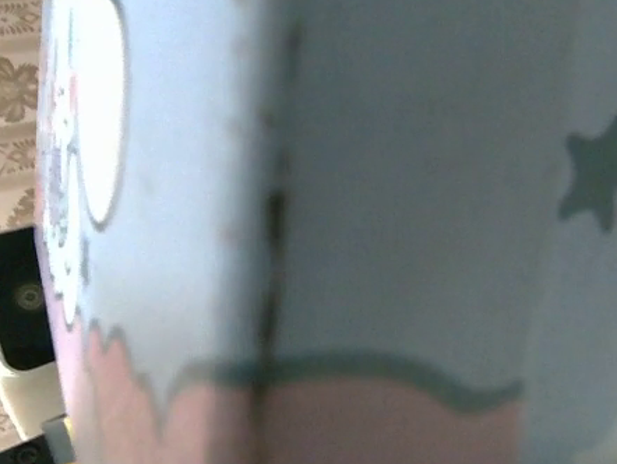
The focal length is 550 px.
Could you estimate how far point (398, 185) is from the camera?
0.134 ft

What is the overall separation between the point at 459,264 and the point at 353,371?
0.039 ft

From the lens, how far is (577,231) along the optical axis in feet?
0.151

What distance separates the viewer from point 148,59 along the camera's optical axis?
1.98 inches

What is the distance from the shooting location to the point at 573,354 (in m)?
0.049

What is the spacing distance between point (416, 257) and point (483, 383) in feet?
0.044

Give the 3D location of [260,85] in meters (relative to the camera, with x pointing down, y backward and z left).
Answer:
(-0.010, -0.038, 0.003)

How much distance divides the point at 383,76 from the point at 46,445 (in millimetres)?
149

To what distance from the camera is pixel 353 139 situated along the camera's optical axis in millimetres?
39

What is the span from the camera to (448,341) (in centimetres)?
4.5

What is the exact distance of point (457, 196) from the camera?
0.042 m

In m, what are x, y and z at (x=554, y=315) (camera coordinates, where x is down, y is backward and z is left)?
(0.007, -0.047, -0.022)

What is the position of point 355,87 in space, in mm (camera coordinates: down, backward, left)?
(-10, -39, -3)

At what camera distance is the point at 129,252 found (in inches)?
2.24

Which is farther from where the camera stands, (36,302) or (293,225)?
(36,302)

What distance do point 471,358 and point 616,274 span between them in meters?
0.016

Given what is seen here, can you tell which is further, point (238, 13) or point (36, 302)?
point (36, 302)

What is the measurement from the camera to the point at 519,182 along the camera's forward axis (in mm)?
43
